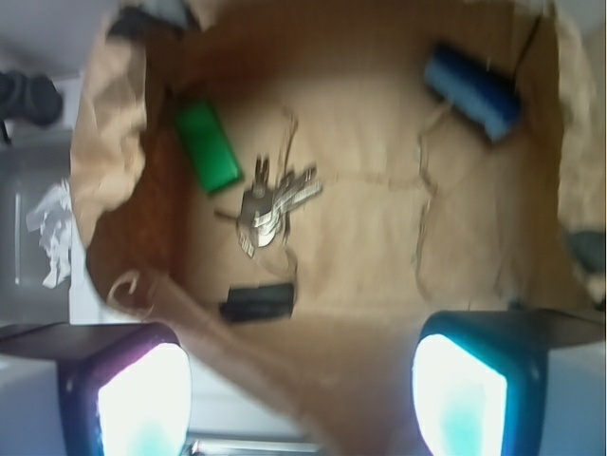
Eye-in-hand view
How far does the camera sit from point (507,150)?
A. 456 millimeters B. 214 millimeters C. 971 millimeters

B

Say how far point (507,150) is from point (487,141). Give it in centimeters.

1.5 centimeters

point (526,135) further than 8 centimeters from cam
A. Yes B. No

A

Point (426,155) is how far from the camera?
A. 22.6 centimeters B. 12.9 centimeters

A

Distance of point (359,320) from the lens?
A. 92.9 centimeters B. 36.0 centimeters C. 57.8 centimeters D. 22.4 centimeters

D

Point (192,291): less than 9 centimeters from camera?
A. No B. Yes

A

